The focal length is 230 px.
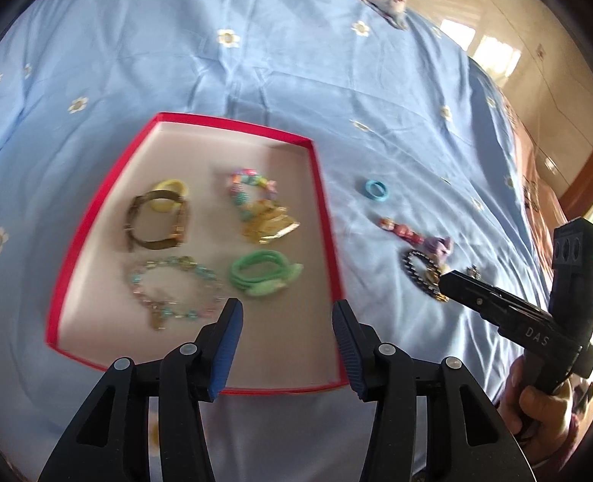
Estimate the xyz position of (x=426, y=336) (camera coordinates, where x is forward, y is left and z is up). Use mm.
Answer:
(189, -126, -91)

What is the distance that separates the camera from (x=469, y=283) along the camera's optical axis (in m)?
0.14

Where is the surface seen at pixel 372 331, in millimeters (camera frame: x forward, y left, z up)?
(87, -31, -37)

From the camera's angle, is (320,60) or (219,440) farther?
(320,60)

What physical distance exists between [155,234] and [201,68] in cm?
36.0

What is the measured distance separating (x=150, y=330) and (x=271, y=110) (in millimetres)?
360

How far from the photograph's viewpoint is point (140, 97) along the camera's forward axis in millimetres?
298

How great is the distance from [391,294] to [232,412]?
0.17 meters

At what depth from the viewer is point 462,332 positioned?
0.644ft

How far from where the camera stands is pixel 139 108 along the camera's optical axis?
0.29m

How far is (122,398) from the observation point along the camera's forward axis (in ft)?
0.14

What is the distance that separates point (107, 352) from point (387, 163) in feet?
1.37

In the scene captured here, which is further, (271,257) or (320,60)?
(320,60)

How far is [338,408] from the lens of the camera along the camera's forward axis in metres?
0.14

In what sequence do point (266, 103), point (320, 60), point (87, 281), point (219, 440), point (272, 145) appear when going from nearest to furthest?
point (219, 440), point (87, 281), point (272, 145), point (266, 103), point (320, 60)

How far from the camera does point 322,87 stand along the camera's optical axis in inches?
16.63

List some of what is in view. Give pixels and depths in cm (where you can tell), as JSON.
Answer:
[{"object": "colourful bead bracelet", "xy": [251, 185]}, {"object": "pale bead bracelet", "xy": [173, 290]}, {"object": "yellow hair tie", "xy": [171, 187]}, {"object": "tiled floor", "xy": [527, 71]}, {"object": "watch", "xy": [158, 223], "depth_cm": 18.0}, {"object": "red box", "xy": [320, 195], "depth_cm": 23.8}]

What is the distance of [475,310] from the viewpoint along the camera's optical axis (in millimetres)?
133
